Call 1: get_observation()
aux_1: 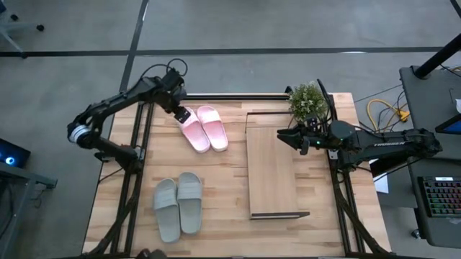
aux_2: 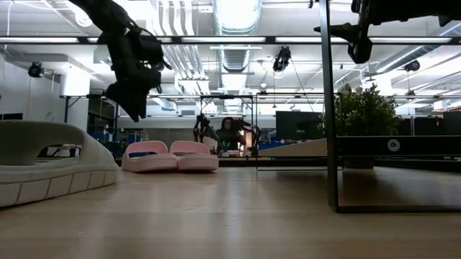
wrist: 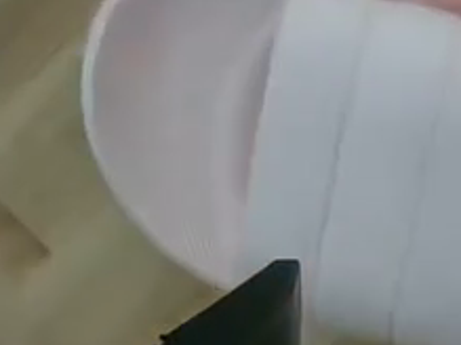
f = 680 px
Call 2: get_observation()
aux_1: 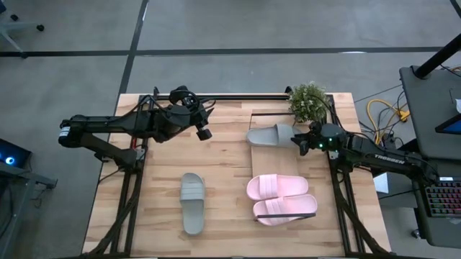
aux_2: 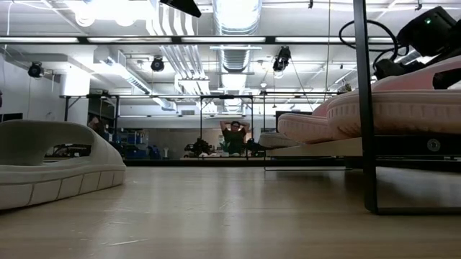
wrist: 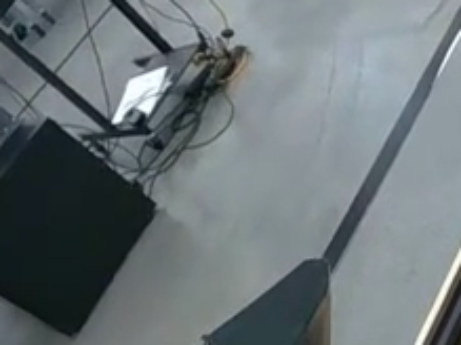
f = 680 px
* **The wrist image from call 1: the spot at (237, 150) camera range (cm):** 23
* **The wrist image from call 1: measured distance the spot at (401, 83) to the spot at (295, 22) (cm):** 3
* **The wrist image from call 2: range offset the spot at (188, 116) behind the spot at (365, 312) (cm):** 143
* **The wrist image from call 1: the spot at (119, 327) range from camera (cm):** 24
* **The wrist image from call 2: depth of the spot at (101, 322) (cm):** 257
